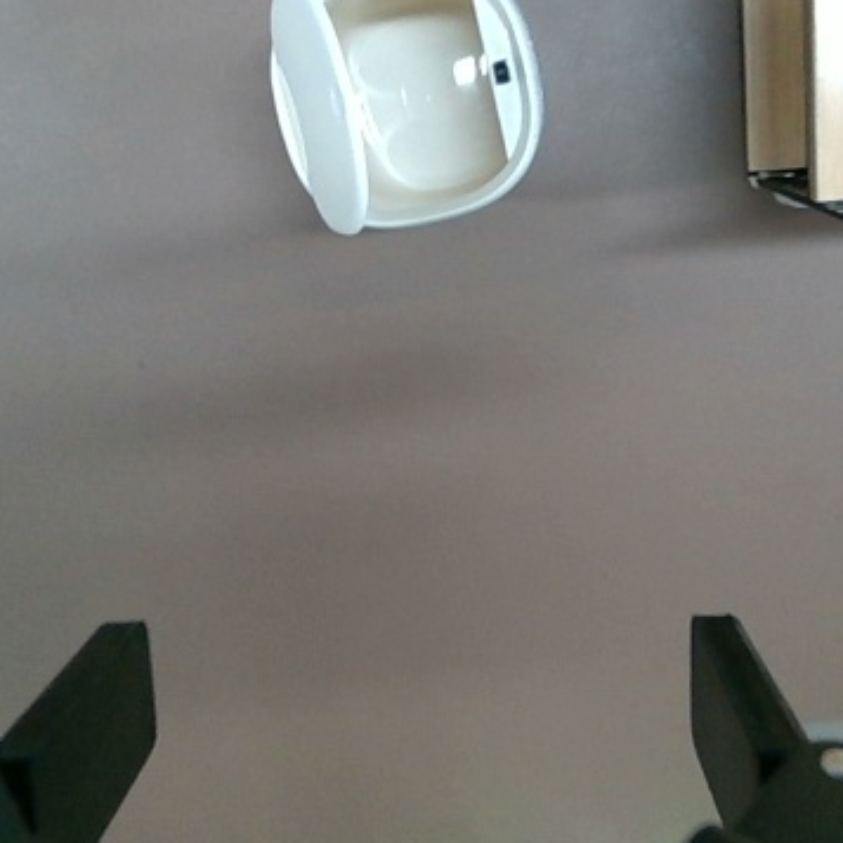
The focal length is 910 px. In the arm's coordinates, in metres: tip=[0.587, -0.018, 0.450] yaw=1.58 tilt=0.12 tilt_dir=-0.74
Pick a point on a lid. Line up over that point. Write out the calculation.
Lid: pixel (305, 48)
Where the gripper would land: (533, 227)
Gap right in the picture ≈ -0.099 m
Gap up in the picture ≈ 0.108 m
Picture right, in the arm's axes = (cos(yaw), sin(yaw)) = (cos(1.58), sin(1.58)) = (-0.009, 1.000)
Picture up, in the arm's axes = (-sin(yaw), cos(yaw)) = (-1.000, -0.009)
Move = gap right × picture right + gap up × picture up = -0.099 × (-0.009, 1.000) + 0.108 × (-1.000, -0.009) = (-0.107, -0.100) m
Target = tip + move = (0.587, -0.018) + (-0.107, -0.100) = (0.480, -0.118) m
Length of the move = √((-0.107)² + (-0.100)²) = 0.146 m
Already lined up (within 0.02 m)? 0.146 ≥ 0.02, so no
